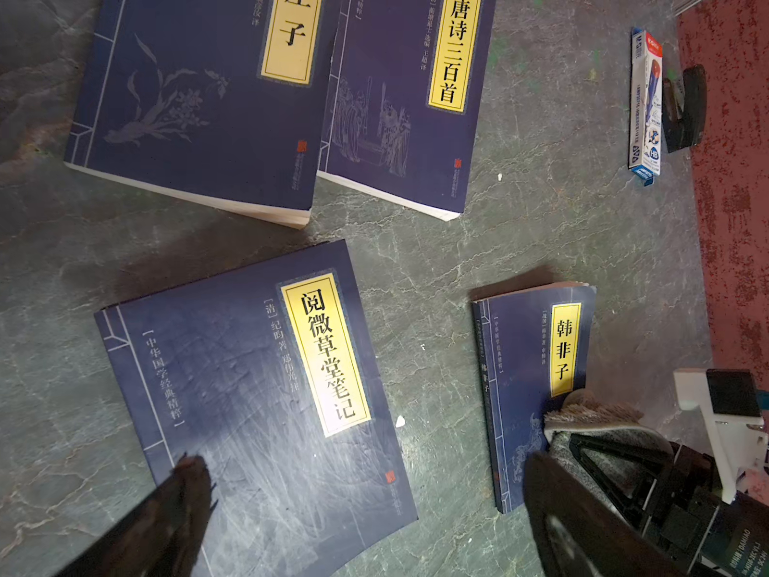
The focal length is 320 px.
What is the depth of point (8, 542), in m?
0.158
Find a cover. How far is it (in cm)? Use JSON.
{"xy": [199, 115], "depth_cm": 19.1}
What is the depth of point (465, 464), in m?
0.288
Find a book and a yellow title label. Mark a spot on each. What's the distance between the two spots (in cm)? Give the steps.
Book: at (241, 355), depth ≈ 17.5 cm
Yellow title label: at (311, 297), depth ≈ 18.3 cm
Gap in the image plane ≈ 4.7 cm
Depth gap = 18.3 - 17.5 = 0.8 cm
Straight-line distance = √(gap in the image plane² + depth gap²) = √(4.7² + 0.8²) = 4.8 cm
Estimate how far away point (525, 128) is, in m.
0.348
